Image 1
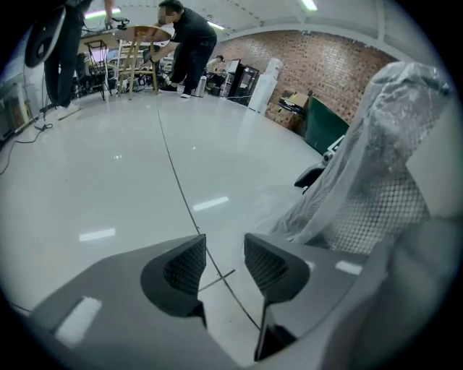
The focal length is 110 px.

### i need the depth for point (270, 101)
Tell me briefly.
It's 207.5 cm away.

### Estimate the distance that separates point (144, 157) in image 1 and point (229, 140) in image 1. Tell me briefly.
My estimate is 33.4 cm.

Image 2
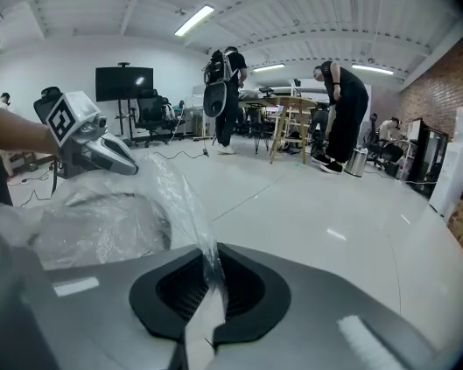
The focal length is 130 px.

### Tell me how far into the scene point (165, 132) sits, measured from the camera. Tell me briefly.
Estimated at 300.6 cm.

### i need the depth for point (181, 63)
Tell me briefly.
The depth is 256.3 cm.

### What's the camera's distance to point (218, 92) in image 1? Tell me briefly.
Approximately 247.4 cm.

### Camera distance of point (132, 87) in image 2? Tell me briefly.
It's roughly 185.6 cm from the lens.

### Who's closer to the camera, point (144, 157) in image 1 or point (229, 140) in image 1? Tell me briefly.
Point (144, 157) in image 1.

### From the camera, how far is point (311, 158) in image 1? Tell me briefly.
Maybe 77.4 cm.

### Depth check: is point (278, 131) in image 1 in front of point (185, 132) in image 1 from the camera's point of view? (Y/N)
N

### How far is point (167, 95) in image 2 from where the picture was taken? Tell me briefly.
Its depth is about 270.0 cm.

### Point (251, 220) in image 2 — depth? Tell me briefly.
It's roughly 56.8 cm from the lens.

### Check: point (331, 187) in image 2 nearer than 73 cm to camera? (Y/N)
N

